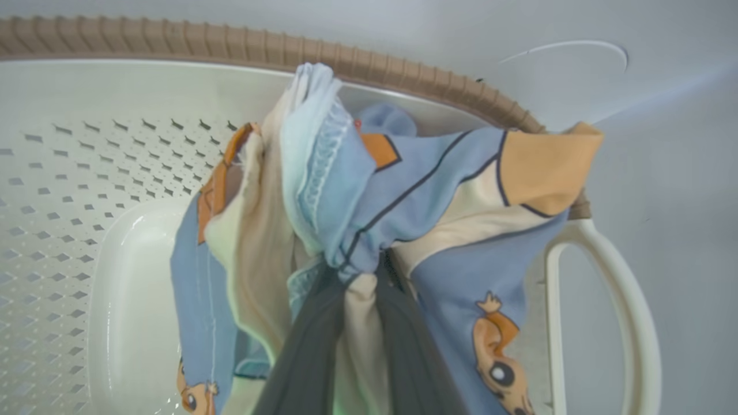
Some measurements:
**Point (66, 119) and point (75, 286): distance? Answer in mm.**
127 millimetres

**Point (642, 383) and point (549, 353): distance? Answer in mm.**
34 millimetres

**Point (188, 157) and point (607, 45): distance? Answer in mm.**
234 millimetres

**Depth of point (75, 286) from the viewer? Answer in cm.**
17.1 centimetres

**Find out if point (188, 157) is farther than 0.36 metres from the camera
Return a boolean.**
false

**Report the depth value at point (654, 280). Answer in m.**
0.297 metres

